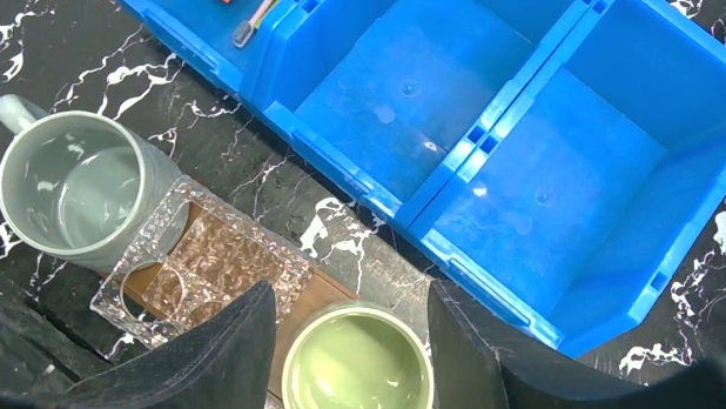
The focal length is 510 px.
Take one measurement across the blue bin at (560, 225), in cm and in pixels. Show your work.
Real size ≈ 14.8 cm
Edge pixels: (514, 101), (691, 243)
Size in the image = √((691 - 514)² + (243 - 101)²) = 227 px
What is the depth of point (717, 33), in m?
0.486
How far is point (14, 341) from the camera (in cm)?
40.2
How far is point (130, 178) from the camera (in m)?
0.397
